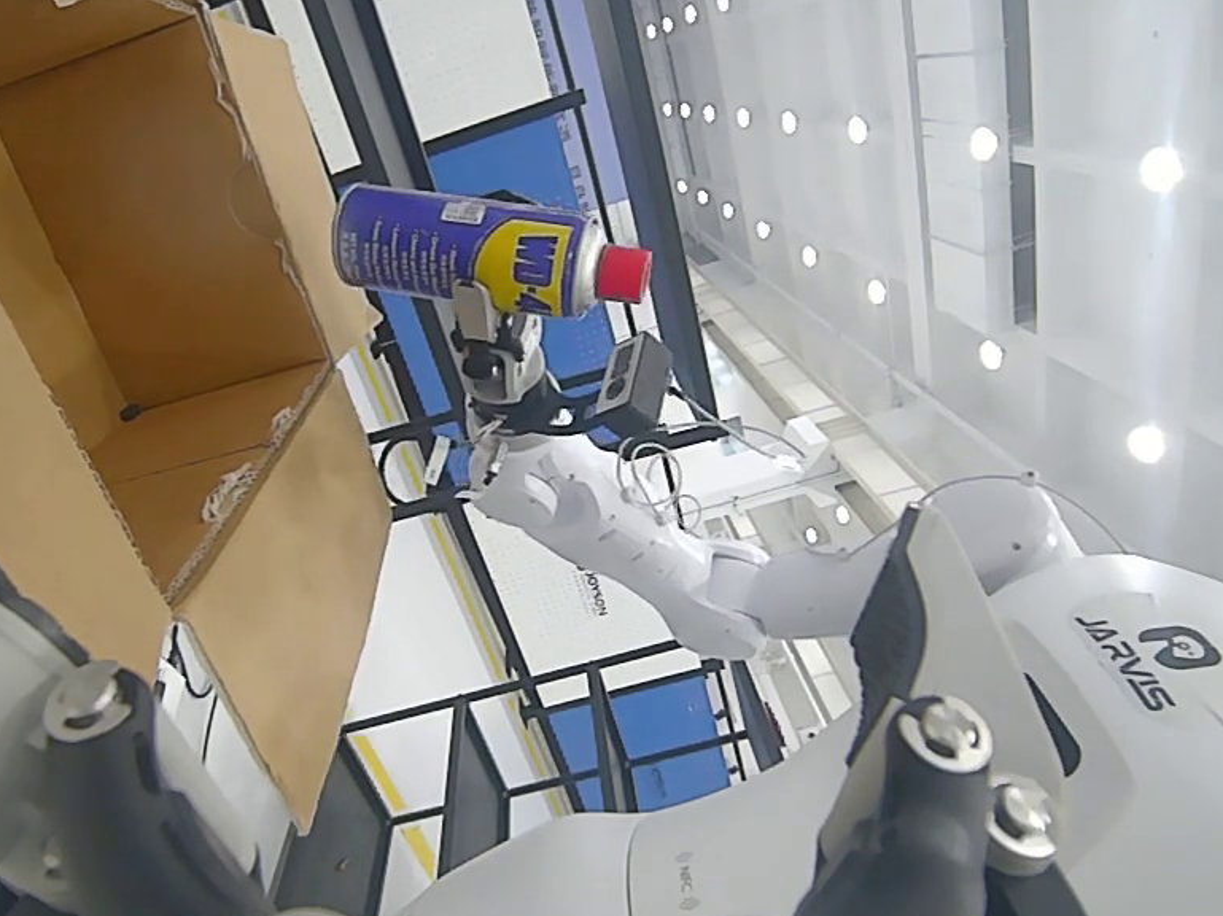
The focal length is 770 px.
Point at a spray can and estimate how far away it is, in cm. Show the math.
Position in the image: (551, 261)
Opposite edges: (335, 235), (649, 274)
Span in pixels = √((649 - 335)² + (274 - 235)²) = 316 px
Real span ≈ 19.6 cm
Depth = focal length · real span / span in pixels = 770 · 19.6 / 316 = 47.8 cm
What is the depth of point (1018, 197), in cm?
462.9
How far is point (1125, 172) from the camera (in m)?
4.019
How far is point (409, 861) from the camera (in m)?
2.141
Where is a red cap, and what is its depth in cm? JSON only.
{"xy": [621, 267], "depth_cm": 45.2}
